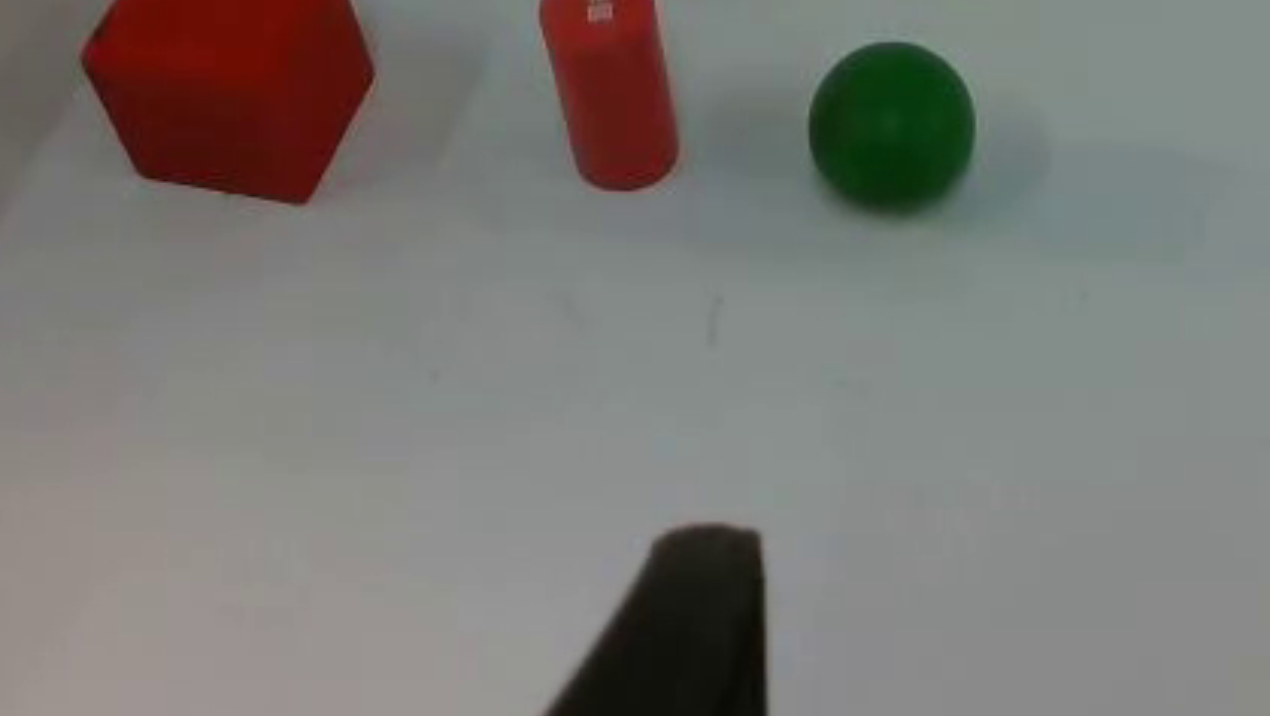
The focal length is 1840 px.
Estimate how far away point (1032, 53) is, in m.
0.519
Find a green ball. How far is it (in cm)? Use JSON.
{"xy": [889, 128], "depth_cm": 46.1}
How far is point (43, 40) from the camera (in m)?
0.527
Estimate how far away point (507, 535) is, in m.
0.425
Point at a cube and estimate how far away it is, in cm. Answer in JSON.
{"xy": [231, 65], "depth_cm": 45.9}
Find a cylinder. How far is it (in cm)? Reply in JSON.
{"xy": [610, 77], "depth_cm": 46.0}
